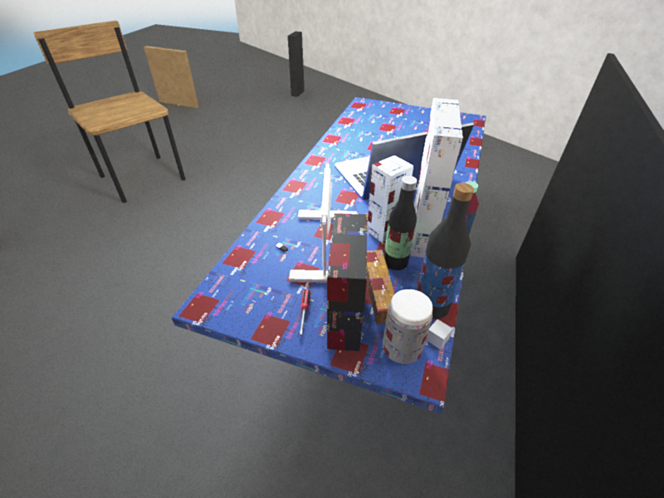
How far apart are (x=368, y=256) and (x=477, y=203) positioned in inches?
11.58

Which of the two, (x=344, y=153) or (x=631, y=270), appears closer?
(x=631, y=270)

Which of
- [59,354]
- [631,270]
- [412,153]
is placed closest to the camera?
[631,270]

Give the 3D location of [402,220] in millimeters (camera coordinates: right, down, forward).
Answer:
(151, -61, 822)

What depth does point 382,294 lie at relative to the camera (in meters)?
0.807

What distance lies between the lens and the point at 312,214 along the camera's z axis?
1059 millimetres

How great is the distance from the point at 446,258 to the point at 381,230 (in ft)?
0.966

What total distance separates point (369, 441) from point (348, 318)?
821mm

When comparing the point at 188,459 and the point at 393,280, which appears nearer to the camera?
the point at 393,280

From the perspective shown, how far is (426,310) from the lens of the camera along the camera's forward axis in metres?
0.658

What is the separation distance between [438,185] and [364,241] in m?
0.244

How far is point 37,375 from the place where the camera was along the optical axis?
1.475 meters

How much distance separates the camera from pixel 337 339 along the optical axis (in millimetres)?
730

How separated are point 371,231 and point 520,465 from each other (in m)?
0.891

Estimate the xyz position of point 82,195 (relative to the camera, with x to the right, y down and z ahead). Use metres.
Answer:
(-1.535, -0.330, 2.374)

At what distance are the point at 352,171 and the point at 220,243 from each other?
3.527 ft

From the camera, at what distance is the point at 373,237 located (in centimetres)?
100.6

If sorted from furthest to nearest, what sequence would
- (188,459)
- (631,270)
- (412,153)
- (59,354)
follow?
(59,354) → (188,459) → (412,153) → (631,270)

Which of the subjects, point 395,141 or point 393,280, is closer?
point 393,280

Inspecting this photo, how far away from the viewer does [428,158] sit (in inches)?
30.95

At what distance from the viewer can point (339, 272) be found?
24.60 inches

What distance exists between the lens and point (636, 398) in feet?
2.321

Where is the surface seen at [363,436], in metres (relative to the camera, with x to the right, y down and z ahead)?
(0.106, 0.639, 1.317)
